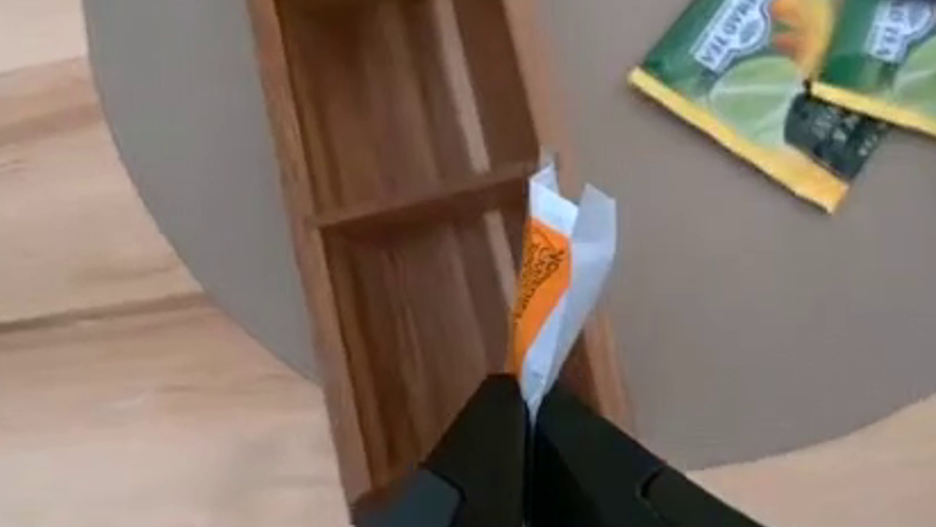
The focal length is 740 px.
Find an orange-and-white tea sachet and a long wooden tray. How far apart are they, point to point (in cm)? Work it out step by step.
Orange-and-white tea sachet: pixel (550, 285), depth ≈ 10.4 cm
Long wooden tray: pixel (382, 141), depth ≈ 24.1 cm
Difference across the image ≈ 6.0 cm
Depth difference = 24.1 - 10.4 = 13.7 cm
Total distance = √(difference across the image² + depth difference²) = √(6.0² + 13.7²) = 15.0 cm
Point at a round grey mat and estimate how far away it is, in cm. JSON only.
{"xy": [791, 325], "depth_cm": 23.0}
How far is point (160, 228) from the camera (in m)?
0.258
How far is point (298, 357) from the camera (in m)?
0.249
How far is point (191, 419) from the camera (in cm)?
25.2
